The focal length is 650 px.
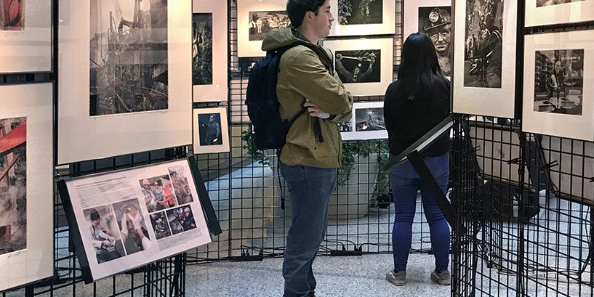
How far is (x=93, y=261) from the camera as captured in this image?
1.97m

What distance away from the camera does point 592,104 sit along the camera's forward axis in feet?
7.00

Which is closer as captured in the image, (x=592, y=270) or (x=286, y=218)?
(x=592, y=270)

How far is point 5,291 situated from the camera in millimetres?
1834

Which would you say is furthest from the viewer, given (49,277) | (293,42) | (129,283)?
(129,283)

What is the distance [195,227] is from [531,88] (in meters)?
1.36

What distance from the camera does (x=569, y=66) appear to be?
7.36ft

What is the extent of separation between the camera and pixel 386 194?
19.0 ft

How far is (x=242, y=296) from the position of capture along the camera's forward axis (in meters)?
3.95

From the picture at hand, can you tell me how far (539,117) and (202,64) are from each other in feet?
9.08

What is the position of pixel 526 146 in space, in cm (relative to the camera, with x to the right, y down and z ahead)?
(93, -1, 261)

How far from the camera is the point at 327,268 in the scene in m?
4.52

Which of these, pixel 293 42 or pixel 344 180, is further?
pixel 344 180

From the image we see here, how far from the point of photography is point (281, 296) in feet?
13.0

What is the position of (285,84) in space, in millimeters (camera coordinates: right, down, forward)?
(-54, -303, 3058)

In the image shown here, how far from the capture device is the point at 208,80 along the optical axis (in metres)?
4.68

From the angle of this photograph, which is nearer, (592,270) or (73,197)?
(73,197)

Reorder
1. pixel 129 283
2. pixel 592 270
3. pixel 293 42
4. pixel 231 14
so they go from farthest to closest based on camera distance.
pixel 231 14 > pixel 129 283 > pixel 293 42 > pixel 592 270

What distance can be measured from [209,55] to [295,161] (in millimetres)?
1835

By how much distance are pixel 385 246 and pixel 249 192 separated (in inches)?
87.4

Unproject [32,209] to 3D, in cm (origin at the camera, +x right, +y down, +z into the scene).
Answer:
(-74, 17, 184)

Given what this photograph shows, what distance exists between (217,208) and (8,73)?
4581 mm

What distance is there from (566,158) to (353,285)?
2.01m
